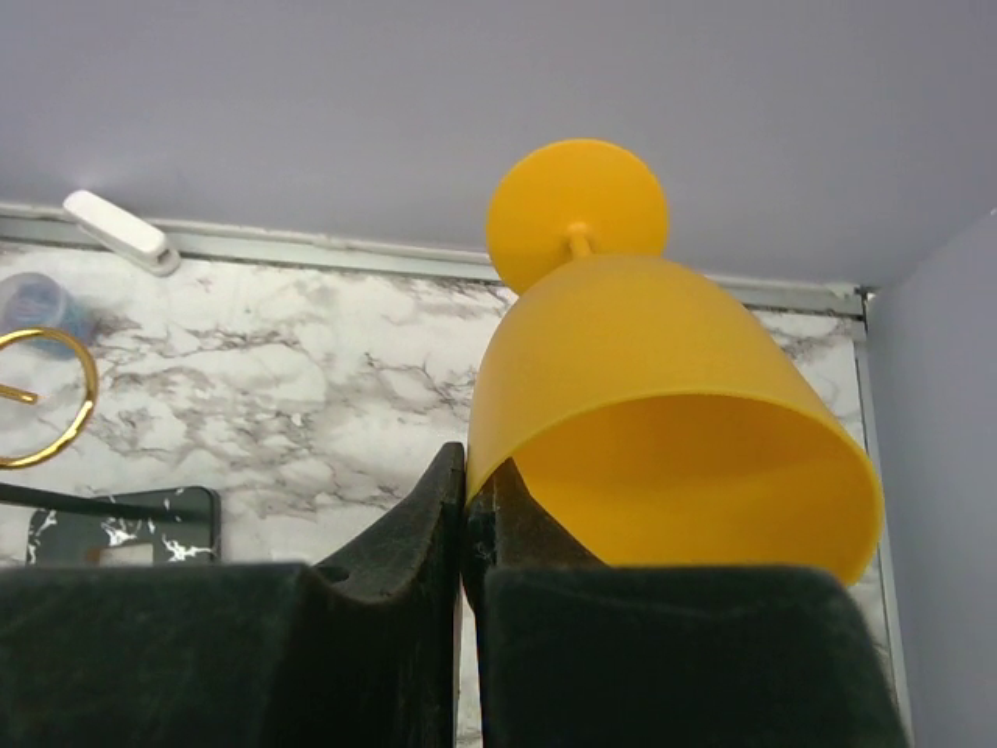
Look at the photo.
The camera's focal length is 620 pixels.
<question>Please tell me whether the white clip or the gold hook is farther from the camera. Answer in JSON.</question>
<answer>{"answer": "white clip"}</answer>
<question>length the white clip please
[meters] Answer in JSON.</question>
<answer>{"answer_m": 0.107}</answer>
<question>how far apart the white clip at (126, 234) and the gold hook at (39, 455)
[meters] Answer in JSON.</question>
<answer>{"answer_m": 0.374}</answer>
